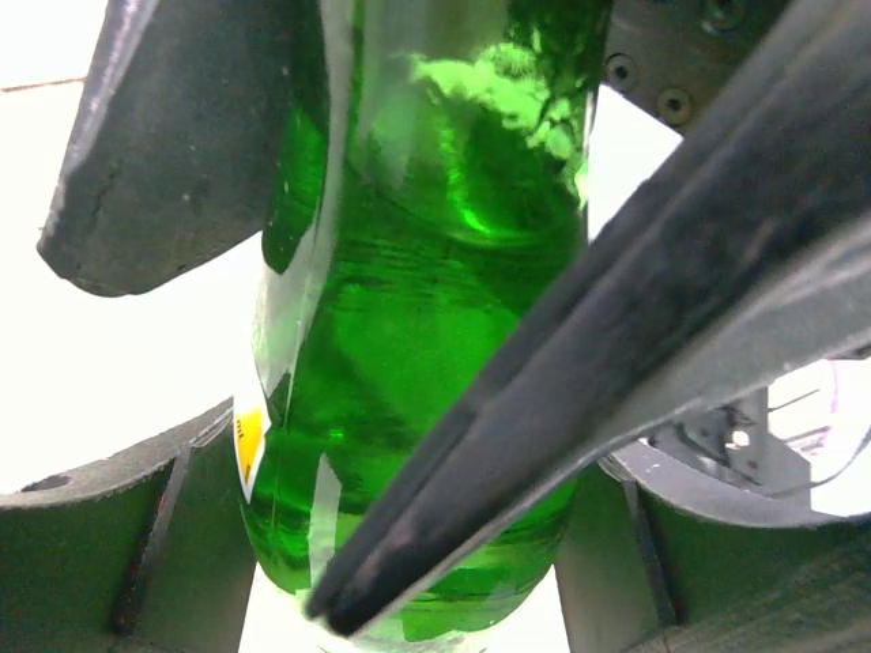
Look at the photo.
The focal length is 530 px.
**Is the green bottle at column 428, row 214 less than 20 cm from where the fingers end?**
Yes.

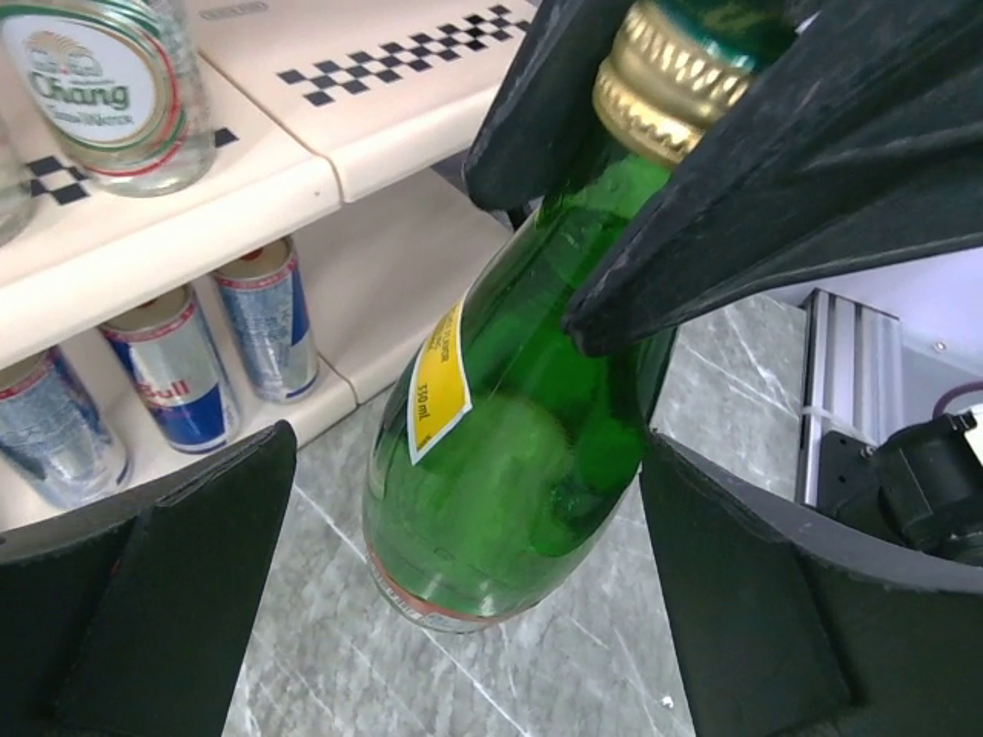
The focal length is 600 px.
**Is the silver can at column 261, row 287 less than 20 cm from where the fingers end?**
No.

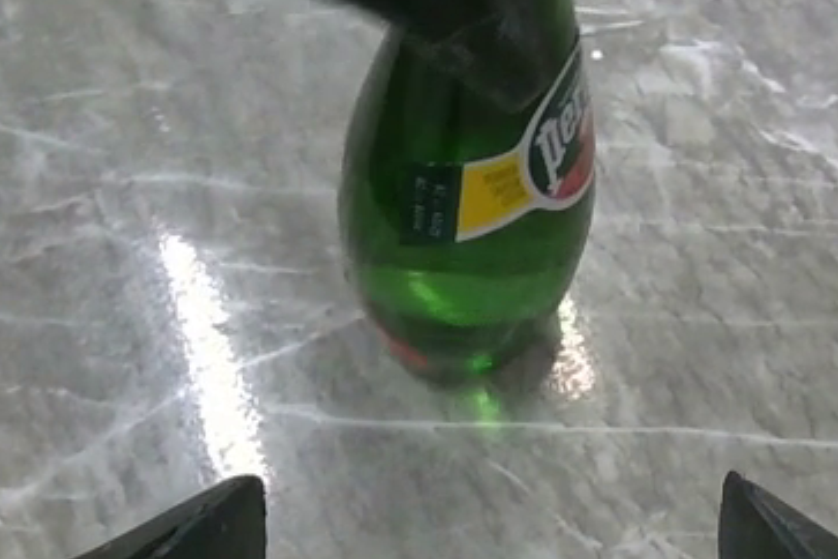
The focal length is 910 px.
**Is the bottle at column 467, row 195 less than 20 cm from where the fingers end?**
Yes.

